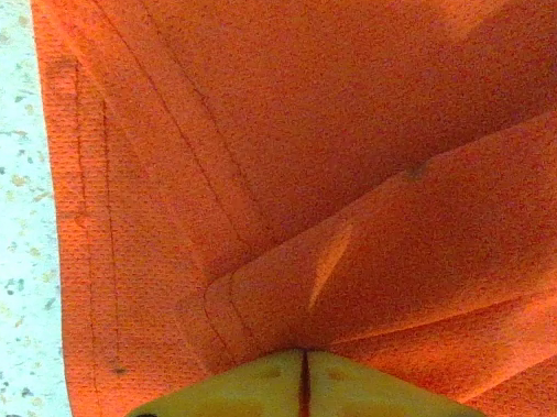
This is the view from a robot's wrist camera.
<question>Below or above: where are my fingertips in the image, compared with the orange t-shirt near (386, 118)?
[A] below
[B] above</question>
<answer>[A] below</answer>
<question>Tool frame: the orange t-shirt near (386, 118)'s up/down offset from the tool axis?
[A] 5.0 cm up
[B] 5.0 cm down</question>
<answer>[A] 5.0 cm up</answer>
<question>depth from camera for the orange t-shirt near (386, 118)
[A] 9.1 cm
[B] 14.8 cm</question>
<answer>[A] 9.1 cm</answer>
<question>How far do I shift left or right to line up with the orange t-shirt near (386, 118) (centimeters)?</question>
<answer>1.7 cm to the right</answer>
